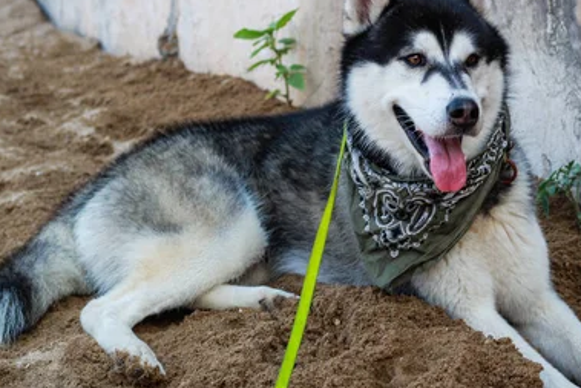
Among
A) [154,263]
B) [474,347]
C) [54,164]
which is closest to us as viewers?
[474,347]

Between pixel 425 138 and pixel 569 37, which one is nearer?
pixel 425 138

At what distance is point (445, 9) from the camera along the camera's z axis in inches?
151

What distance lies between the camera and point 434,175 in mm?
3695

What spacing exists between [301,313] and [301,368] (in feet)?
3.42

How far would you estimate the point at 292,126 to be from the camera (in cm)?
456

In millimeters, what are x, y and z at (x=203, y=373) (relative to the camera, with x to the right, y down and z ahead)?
(-291, 599, 3626)

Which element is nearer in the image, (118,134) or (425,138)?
(425,138)

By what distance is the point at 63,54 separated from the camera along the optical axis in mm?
7960

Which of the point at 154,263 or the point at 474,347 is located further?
the point at 154,263

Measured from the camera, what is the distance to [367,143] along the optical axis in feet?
13.2

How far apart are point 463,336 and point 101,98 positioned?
152 inches

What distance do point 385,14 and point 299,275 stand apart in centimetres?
115

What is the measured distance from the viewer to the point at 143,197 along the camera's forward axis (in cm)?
440

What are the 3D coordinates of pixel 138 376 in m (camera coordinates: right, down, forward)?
(-0.51, 0.61, 3.66)

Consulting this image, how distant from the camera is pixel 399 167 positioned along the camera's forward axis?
3.98 m

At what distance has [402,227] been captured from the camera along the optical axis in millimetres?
3875

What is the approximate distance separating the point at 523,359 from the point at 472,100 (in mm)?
851

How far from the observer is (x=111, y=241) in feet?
14.2

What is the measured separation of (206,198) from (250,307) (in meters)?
0.50

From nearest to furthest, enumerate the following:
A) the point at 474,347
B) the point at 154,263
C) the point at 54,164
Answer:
the point at 474,347 < the point at 154,263 < the point at 54,164

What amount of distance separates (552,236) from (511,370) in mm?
1302

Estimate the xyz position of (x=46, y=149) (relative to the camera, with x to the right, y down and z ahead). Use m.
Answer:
(-1.38, -0.25, 6.21)
